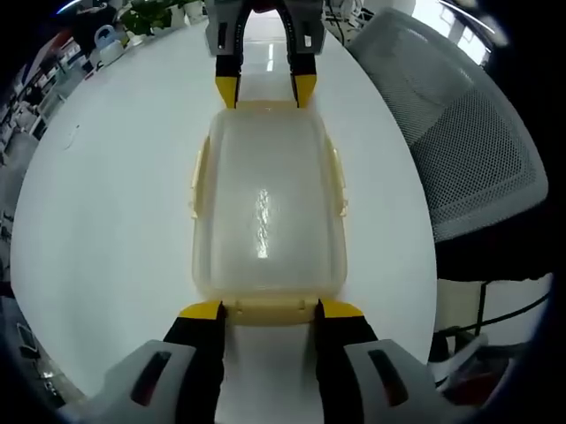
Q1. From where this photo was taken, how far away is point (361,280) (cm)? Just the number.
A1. 12.9

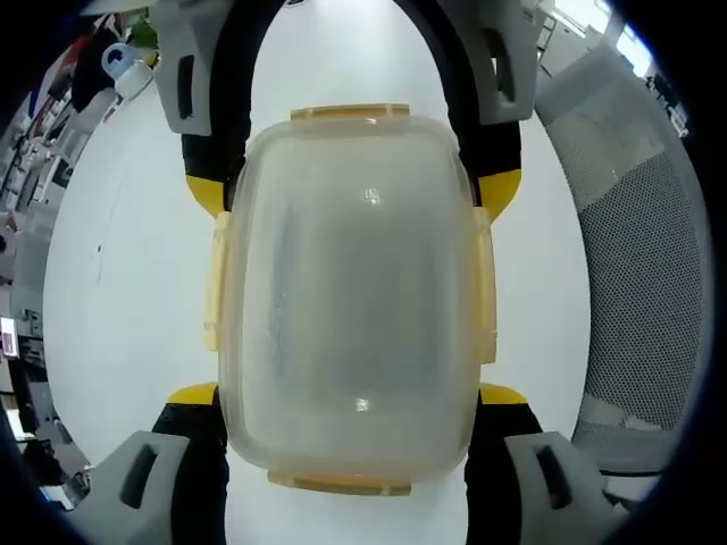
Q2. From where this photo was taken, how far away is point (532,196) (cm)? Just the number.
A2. 16.2

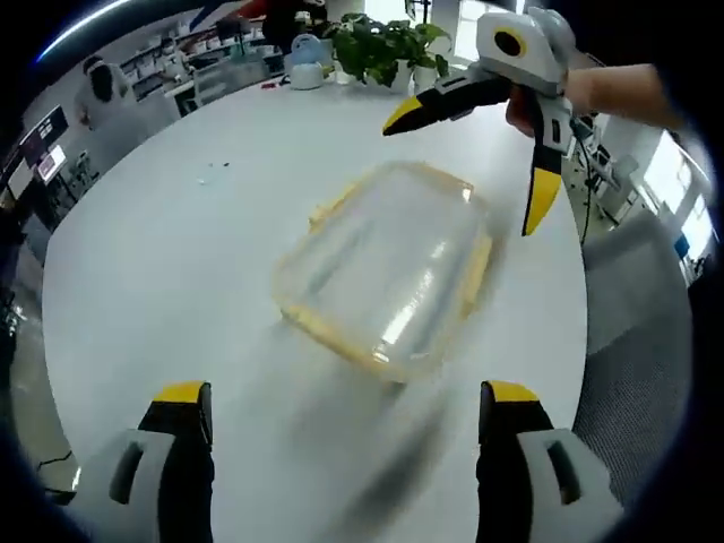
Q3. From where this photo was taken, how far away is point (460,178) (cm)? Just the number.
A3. 32.2

